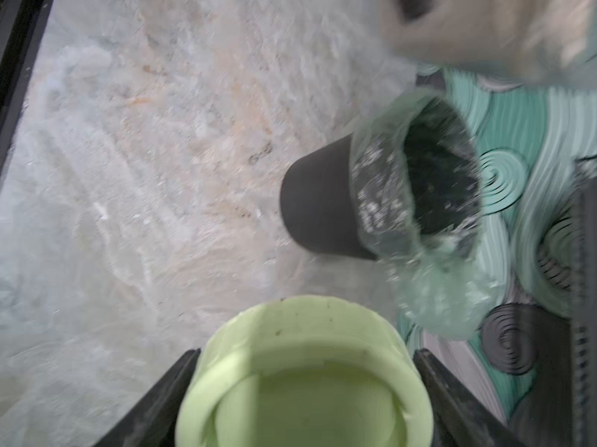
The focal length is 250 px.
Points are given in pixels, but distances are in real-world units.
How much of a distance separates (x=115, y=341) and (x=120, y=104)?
0.916 ft

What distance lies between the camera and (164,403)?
0.075 m

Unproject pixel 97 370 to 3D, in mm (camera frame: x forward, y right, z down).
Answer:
(312, -242, 166)

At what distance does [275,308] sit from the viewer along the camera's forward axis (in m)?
0.075

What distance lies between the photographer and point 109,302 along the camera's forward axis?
0.319 meters

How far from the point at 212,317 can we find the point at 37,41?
373 mm

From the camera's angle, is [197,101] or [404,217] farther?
[197,101]

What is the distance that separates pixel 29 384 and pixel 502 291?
735 mm

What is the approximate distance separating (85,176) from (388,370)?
0.377m

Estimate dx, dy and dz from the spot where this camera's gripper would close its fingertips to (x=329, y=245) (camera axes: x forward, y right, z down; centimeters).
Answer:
(28.5, 4.5, -1.9)

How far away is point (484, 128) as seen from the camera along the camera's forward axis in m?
0.585

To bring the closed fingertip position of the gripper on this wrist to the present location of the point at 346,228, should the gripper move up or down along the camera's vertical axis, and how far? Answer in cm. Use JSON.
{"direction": "up", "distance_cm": 4.3}

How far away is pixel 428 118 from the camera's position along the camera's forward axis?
31.8cm

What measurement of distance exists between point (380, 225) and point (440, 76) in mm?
696

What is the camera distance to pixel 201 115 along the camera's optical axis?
14.95 inches

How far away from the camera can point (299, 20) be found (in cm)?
48.5

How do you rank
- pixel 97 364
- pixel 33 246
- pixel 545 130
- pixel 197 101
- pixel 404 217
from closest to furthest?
pixel 404 217 → pixel 33 246 → pixel 97 364 → pixel 197 101 → pixel 545 130

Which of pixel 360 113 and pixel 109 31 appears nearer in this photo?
pixel 109 31

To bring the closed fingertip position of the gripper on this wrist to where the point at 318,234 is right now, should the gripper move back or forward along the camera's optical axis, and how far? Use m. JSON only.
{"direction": "forward", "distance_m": 0.286}

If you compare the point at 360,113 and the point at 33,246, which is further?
the point at 360,113

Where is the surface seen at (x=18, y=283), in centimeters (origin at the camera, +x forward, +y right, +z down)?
(27.6, -29.8, 6.0)

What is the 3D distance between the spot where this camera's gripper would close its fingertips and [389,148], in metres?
0.198

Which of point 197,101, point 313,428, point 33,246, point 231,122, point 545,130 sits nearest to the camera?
point 313,428

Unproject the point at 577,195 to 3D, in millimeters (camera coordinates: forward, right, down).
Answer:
(331, 380, -35)

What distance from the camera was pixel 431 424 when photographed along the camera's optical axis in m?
0.074

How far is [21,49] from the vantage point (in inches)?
10.82

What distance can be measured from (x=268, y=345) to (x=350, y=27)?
0.683 metres
